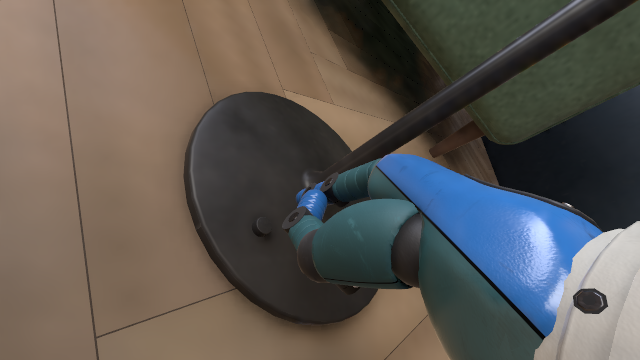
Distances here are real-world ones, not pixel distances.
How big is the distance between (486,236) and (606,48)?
0.668 metres

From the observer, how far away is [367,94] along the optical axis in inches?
25.11

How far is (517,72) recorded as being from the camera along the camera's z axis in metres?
0.199

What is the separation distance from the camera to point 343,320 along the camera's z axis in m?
0.275

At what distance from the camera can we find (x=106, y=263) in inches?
6.99

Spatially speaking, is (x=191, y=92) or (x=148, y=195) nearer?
(x=148, y=195)

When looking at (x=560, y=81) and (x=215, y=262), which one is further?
(x=560, y=81)

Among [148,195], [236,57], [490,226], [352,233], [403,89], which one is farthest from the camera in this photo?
[403,89]

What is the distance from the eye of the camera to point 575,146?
43.64 inches

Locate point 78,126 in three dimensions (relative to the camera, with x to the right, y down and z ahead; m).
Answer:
(-0.172, -0.038, 0.202)

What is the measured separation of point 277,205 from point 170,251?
0.099m

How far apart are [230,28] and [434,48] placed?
1.261 ft

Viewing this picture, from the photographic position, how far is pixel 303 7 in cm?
61.3

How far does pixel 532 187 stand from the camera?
1131 mm

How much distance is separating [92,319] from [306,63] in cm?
45.3

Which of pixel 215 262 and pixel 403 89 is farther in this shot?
pixel 403 89

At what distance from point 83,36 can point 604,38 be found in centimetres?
73.0

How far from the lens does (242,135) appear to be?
0.289 metres

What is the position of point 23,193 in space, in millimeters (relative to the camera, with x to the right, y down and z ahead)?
(-173, 8, 166)

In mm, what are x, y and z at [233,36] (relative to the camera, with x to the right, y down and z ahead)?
(-117, -194, 384)

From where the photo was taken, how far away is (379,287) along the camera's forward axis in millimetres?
93

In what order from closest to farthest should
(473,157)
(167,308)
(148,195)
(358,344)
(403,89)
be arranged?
(167,308), (148,195), (358,344), (403,89), (473,157)
